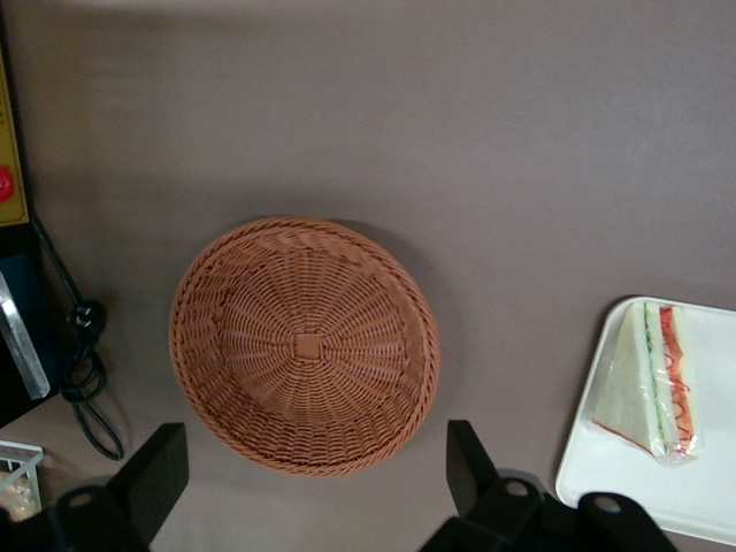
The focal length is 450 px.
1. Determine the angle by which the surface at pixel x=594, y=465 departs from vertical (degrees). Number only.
90
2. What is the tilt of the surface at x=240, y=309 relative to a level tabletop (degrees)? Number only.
1
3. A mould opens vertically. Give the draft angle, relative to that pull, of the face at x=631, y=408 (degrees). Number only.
6
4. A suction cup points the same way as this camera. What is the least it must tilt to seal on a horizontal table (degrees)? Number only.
18
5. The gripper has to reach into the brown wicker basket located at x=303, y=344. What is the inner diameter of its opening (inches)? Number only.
11
